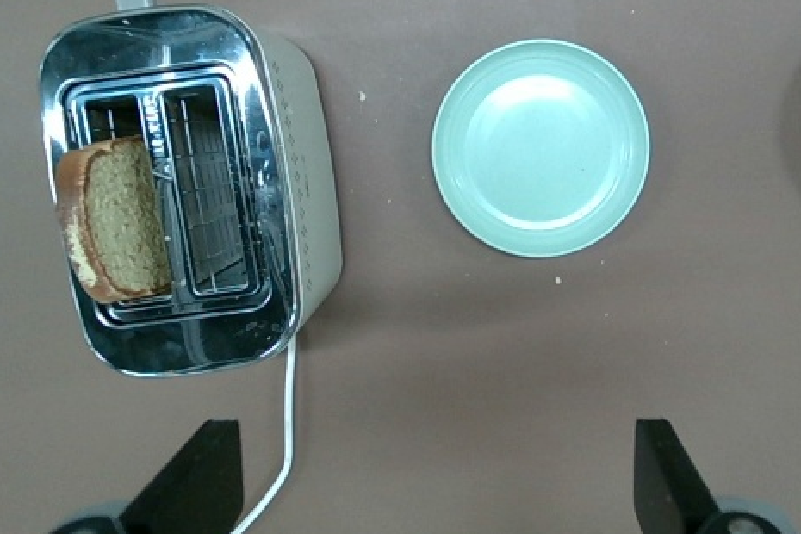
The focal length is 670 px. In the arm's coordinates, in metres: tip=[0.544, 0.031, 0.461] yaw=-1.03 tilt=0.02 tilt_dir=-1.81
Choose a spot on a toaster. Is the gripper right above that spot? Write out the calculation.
Toaster: pixel (219, 95)
Spot straight below the gripper: (464, 198)
Error right in the picture: about -0.156 m
Error up in the picture: about 0.094 m
Picture right, in the arm's axes = (cos(yaw), sin(yaw)) = (cos(-1.03), sin(-1.03)) = (0.515, -0.857)
Picture up, in the arm's axes = (-sin(yaw), cos(yaw)) = (0.857, 0.515)
Move = error right * picture right + error up * picture up = -0.156 * (0.515, -0.857) + 0.094 * (0.857, 0.515) = (0.000, 0.182) m
New position = tip + move = (0.544, 0.031) + (0.000, 0.182) = (0.544, 0.213) m
Length of the move = sqrt(0.000^2 + 0.182^2) = 0.182 m
Lined up (within 0.02 m)? 0.182 >= 0.02, so no
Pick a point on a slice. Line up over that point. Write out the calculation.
Slice: pixel (107, 209)
Spot straight below the gripper: (464, 198)
Error right in the picture: about -0.222 m
Error up in the picture: about 0.023 m
Picture right, in the arm's axes = (cos(yaw), sin(yaw)) = (cos(-1.03), sin(-1.03)) = (0.515, -0.857)
Picture up, in the arm's axes = (-sin(yaw), cos(yaw)) = (0.857, 0.515)
Move = error right * picture right + error up * picture up = -0.222 * (0.515, -0.857) + 0.023 * (0.857, 0.515) = (-0.095, 0.202) m
New position = tip + move = (0.544, 0.031) + (-0.095, 0.202) = (0.449, 0.233) m
Length of the move = sqrt((-0.095)^2 + 0.202^2) = 0.223 m
Lined up already (within 0.02 m)? 0.223 >= 0.02, so no
